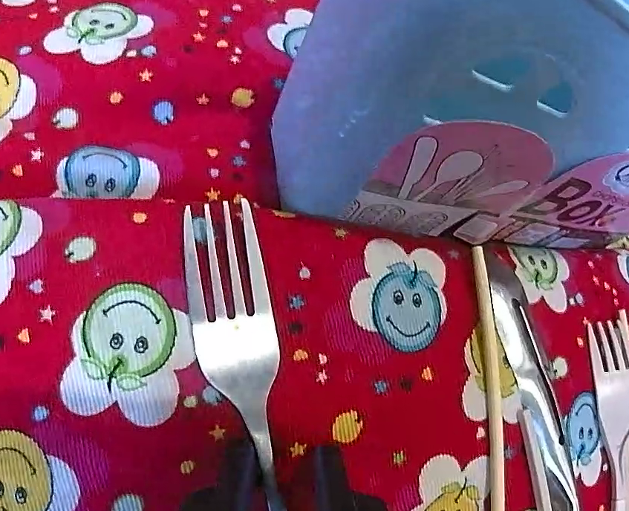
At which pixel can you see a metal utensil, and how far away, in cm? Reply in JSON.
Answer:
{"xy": [536, 393], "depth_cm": 15.1}

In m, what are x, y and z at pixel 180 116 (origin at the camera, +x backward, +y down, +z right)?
(-0.164, -0.054, -0.049)

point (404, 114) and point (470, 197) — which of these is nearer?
point (404, 114)

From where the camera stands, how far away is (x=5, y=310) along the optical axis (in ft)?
0.35

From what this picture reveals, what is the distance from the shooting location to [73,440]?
0.10 meters

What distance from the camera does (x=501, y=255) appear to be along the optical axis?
0.17 m

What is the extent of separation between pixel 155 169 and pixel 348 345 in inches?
3.48

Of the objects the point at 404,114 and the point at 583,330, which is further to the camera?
the point at 583,330

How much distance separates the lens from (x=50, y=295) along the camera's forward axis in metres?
0.11

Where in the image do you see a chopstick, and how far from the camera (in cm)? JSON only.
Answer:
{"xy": [495, 410], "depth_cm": 14.1}

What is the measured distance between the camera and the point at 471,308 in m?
0.16

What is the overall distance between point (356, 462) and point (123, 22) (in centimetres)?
18.1

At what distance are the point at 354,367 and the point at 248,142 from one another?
93 mm

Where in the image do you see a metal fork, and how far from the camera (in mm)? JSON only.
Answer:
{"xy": [237, 341], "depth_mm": 126}

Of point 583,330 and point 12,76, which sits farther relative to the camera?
point 583,330

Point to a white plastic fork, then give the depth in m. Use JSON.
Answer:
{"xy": [618, 423], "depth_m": 0.157}

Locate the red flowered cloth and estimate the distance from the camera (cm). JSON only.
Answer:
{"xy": [1, 274], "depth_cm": 10.9}

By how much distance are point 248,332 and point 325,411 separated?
3.2 cm

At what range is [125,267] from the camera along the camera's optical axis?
4.85 inches

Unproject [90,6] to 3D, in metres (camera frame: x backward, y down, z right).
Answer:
(-0.153, -0.108, -0.088)

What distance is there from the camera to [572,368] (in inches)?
6.45

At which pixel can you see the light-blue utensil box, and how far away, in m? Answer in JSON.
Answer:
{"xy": [448, 51], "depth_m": 0.090}

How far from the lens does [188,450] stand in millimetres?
110
